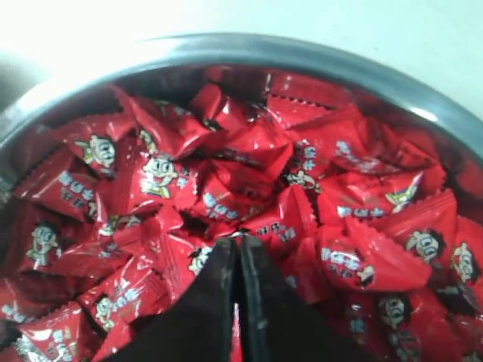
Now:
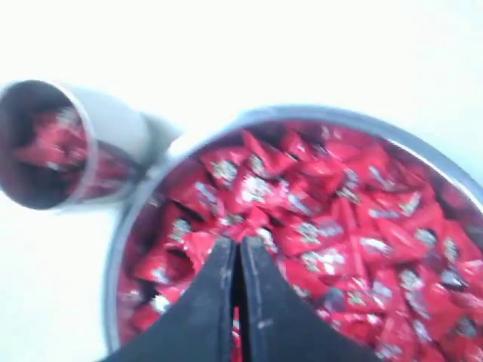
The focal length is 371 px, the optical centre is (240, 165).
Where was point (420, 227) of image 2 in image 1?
[418, 229]
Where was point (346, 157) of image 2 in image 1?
[299, 121]
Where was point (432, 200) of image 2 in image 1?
[440, 185]
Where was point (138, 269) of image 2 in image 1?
out of view
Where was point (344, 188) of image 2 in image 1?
[297, 171]
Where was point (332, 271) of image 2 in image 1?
hidden
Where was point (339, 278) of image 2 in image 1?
hidden
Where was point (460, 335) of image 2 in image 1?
out of view
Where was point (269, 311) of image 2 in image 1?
on the gripper
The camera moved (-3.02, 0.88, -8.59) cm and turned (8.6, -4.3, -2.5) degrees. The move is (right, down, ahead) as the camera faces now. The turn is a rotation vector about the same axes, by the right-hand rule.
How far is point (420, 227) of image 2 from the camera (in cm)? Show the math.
In image 1: (418, 229)
Lens distortion: small
Corrected for the turn = (418, 229) rotated by (-8.6, 4.3, 2.5) degrees = (457, 301)
Parallax in y = 301 - 227 = 74 px
Pixels from centre = 301 - 165 = 136 px
Depth = (focal length * move down - pixels from centre * move ahead) / parallax = (371 * 0.88 - 136 * (-8.59)) / 74 = (326.48 - (-1168.24)) / 74 = 1494.72 / 74 = 20.2 cm
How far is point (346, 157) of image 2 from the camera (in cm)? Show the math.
In image 1: (299, 121)
Lens distortion: small
Corrected for the turn = (299, 121) rotated by (-8.6, 4.3, 2.5) degrees = (328, 180)
Parallax in y = 180 - 157 = 23 px
Pixels from centre = 180 - 165 = 15 px
Depth = (focal length * move down - pixels from centre * move ahead) / parallax = (371 * 0.88 - 15 * (-8.59)) / 23 = (326.48 - (-128.85)) / 23 = 455.33 / 23 = 19.8 cm
